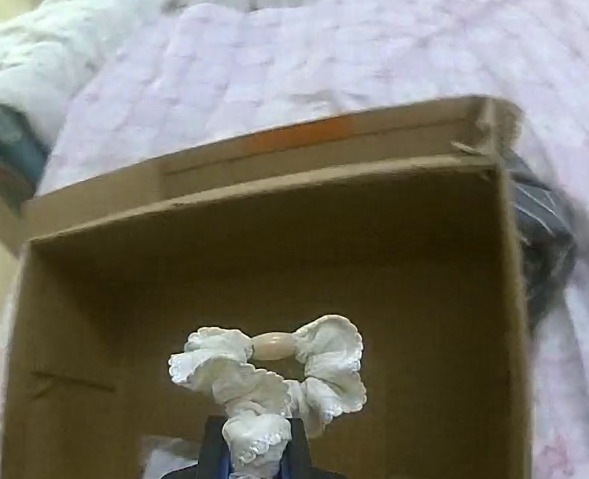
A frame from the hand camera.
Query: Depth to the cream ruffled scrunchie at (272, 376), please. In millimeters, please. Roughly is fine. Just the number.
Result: 118
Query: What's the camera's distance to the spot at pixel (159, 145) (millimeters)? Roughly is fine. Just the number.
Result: 608
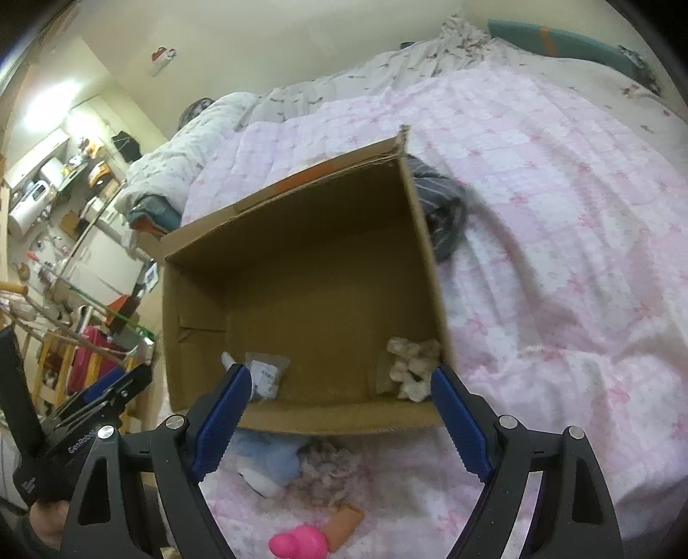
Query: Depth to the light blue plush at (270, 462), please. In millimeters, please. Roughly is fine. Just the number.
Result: 205
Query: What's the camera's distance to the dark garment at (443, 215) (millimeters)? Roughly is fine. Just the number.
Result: 265
